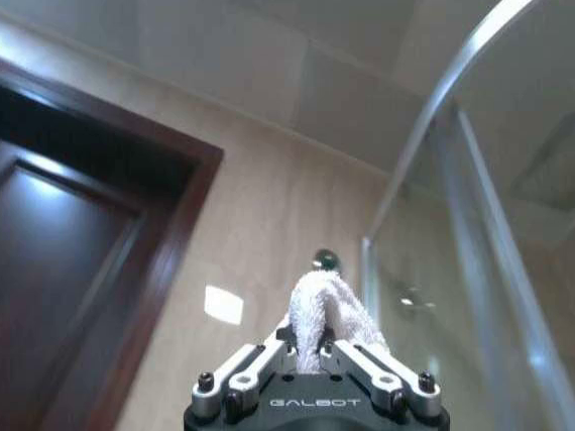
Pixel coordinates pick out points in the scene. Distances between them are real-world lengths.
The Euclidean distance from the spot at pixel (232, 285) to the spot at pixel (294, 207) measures 13 inches.
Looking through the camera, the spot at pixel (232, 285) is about 35 inches away.
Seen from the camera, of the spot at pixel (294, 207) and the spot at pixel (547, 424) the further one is the spot at pixel (294, 207).
